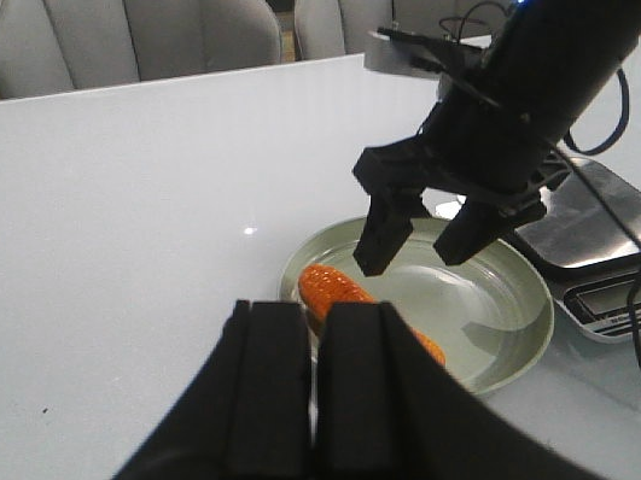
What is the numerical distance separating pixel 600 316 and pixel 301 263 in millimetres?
221

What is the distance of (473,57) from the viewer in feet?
1.086

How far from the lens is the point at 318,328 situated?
428 millimetres

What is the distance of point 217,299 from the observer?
0.479 m

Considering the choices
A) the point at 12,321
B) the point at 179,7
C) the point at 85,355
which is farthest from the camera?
the point at 179,7

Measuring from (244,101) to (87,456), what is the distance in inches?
21.21

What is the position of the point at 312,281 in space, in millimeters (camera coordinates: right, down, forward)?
(-6, 30, 435)

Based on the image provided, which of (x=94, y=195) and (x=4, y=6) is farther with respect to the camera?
(x=4, y=6)

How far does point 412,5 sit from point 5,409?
1.115 m

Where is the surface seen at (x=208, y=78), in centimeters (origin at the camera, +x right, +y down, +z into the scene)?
(-16.7, -24.0, 86.7)

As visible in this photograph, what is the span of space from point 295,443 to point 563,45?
0.266 m

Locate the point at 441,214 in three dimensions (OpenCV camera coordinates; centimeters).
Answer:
(11.5, -2.5, 56.6)

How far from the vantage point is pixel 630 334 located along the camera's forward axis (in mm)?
413

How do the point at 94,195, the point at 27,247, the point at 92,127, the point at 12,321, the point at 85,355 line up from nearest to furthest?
1. the point at 85,355
2. the point at 12,321
3. the point at 27,247
4. the point at 94,195
5. the point at 92,127

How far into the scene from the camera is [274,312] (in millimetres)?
106

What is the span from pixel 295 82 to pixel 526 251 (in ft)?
1.623

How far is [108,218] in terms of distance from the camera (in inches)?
22.74

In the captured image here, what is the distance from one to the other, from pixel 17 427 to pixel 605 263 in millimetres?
424

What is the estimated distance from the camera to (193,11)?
3.607ft

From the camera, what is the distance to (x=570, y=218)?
0.492m

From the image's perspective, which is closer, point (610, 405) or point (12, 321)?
point (610, 405)

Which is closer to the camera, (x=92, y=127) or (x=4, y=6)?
(x=92, y=127)

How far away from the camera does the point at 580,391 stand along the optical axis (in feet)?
1.313
